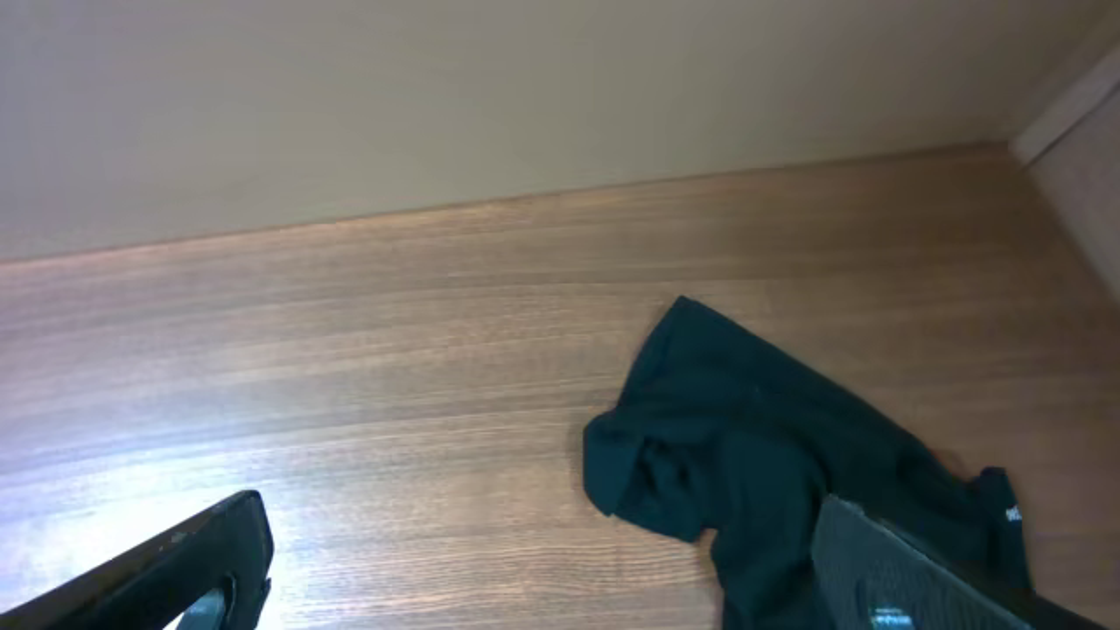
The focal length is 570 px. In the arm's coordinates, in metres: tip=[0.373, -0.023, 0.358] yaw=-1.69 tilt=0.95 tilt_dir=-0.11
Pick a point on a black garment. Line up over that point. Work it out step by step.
Black garment: pixel (732, 436)
Where the gripper would land: (566, 610)
Offset right in the image ≈ 0.123 m
Offset up in the image ≈ 0.111 m
Image right, in the arm's axes = (cos(yaw), sin(yaw)) = (cos(-1.69), sin(-1.69)) = (-0.119, -0.993)
Image up, in the arm's axes = (-sin(yaw), cos(yaw)) = (0.993, -0.119)
Move = offset right · image right + offset up · image up = 0.123 · (-0.119, -0.993) + 0.111 · (0.993, -0.119) = (0.096, -0.135) m
Target = tip + move = (0.373, -0.023) + (0.096, -0.135) = (0.469, -0.158) m
Length of the move = √(0.096² + (-0.135)²) = 0.166 m
Lined up before the move (within 0.02 m)? 0.166 ≥ 0.02, so no
